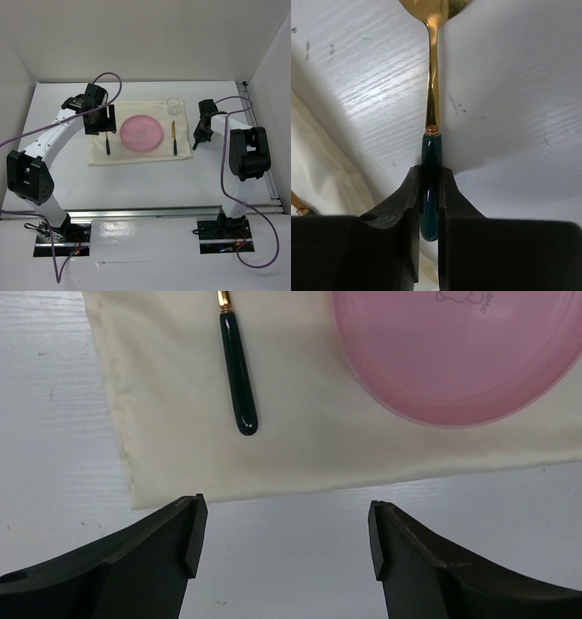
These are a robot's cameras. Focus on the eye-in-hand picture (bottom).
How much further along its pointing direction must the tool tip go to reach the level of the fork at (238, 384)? Approx. 0.130 meters.
